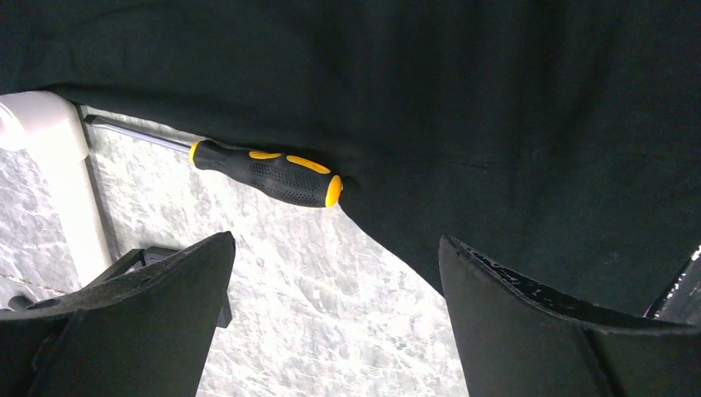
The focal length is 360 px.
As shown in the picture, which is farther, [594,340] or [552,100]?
[552,100]

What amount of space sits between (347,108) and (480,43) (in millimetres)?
75

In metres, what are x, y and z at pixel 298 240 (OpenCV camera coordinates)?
(-0.038, 0.029, 0.265)

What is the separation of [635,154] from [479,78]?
0.292ft

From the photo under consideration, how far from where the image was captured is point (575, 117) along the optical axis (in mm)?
180

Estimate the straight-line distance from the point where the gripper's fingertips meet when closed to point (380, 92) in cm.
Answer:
8.5

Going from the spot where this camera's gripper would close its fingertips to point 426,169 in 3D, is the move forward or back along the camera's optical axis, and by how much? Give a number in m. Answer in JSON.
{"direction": "forward", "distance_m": 0.055}

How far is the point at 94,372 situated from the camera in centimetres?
6.9

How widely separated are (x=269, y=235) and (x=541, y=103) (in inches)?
7.71

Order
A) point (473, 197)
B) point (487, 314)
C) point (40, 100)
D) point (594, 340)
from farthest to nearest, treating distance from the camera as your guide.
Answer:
1. point (40, 100)
2. point (473, 197)
3. point (487, 314)
4. point (594, 340)

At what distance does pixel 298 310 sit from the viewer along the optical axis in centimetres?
29.5

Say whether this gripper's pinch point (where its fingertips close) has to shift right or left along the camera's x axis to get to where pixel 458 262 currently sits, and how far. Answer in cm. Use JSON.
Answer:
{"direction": "right", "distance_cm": 4.3}

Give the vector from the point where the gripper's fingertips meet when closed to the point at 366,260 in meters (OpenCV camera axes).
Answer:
(0.018, 0.026, 0.108)

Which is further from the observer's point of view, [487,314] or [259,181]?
[259,181]

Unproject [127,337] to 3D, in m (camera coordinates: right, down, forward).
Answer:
(-0.049, 0.030, 0.078)

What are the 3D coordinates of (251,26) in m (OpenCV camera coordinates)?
(-0.056, -0.099, 0.201)

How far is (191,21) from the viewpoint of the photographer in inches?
8.32

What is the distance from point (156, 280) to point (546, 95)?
0.19 m

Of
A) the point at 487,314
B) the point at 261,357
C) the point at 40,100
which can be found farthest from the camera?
the point at 261,357

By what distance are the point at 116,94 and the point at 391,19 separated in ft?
0.63

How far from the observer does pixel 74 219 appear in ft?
0.92

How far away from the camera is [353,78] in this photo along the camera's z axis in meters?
0.18

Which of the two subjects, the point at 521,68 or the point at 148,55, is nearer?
the point at 521,68

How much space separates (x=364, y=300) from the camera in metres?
0.27

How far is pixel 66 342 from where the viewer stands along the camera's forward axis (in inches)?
2.42

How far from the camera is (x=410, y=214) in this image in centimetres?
22.6
